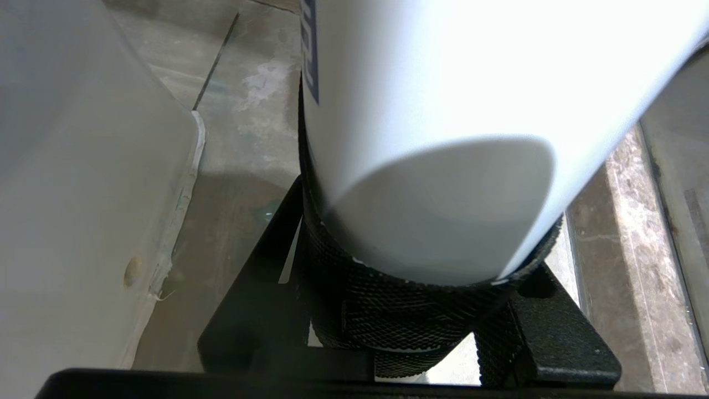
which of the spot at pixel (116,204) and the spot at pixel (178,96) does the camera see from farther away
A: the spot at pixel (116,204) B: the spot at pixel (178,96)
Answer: B
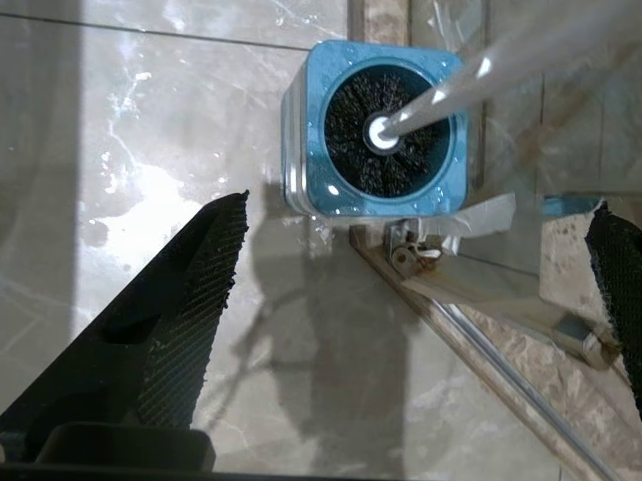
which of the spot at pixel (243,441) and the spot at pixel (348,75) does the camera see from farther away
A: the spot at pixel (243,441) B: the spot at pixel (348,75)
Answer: A
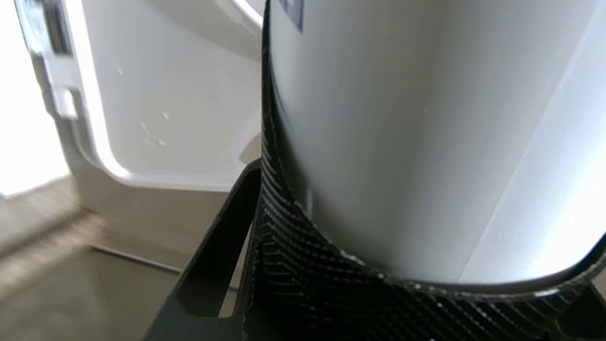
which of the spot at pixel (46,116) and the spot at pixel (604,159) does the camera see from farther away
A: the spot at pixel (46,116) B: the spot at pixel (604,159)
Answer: A
